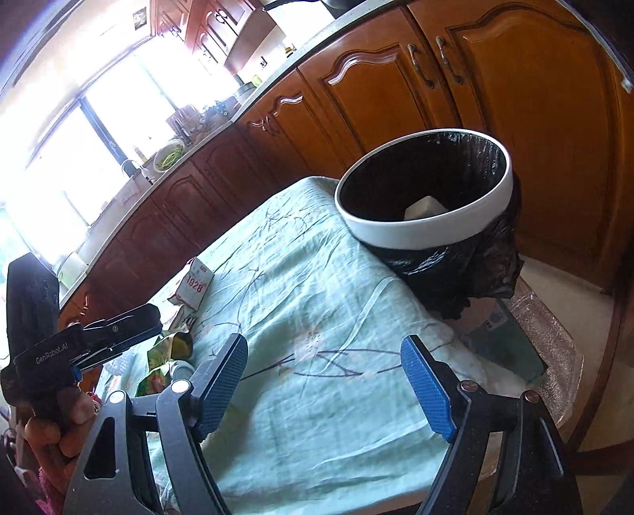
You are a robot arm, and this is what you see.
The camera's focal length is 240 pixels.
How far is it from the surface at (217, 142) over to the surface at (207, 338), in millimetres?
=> 1450 mm
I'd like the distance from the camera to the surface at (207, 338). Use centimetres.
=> 26.8 cm
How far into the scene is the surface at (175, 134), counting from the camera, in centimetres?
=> 143.2 cm
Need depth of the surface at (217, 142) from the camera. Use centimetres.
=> 128.0 cm
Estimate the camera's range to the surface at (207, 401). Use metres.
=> 0.070 m
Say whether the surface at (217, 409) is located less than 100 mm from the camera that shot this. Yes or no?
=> yes
